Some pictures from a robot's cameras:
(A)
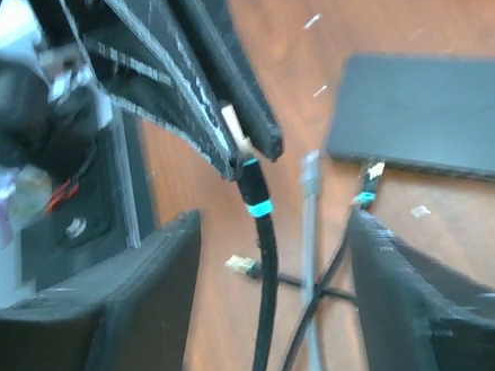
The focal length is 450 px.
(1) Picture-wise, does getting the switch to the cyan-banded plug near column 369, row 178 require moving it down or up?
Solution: down
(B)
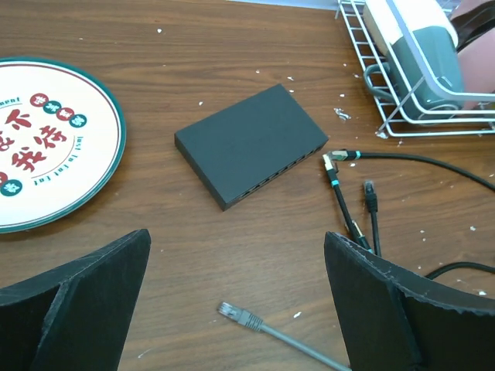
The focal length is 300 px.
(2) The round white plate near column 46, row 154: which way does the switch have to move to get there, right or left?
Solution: left
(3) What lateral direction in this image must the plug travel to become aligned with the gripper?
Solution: left
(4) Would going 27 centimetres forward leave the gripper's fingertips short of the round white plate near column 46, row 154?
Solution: No
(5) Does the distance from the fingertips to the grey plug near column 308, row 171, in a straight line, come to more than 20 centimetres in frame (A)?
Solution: Yes
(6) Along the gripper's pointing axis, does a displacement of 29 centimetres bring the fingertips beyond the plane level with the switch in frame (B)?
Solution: Yes
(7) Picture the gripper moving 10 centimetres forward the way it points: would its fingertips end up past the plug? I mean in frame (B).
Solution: No
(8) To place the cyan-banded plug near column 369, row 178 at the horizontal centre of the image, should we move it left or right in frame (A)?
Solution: left
